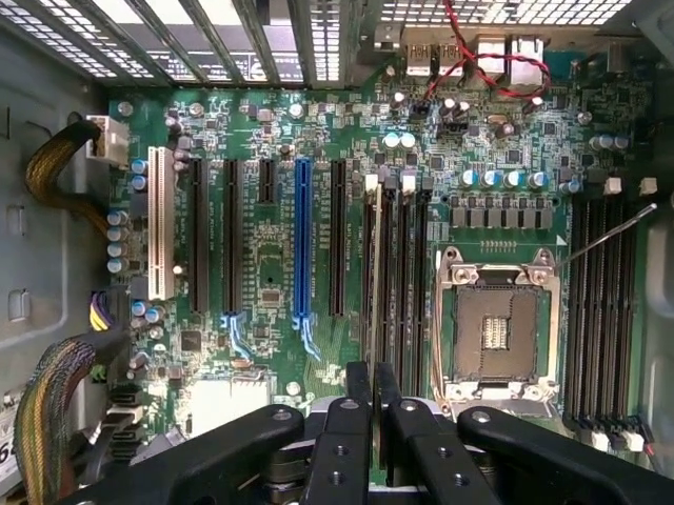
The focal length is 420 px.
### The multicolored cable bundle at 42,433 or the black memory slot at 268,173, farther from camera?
black memory slot

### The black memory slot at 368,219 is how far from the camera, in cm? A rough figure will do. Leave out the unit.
24

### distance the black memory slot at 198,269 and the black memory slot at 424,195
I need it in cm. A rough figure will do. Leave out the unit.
13

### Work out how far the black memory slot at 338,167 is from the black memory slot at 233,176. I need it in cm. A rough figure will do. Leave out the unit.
6

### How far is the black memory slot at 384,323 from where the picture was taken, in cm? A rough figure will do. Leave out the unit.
24

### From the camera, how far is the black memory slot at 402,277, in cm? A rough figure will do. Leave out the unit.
24

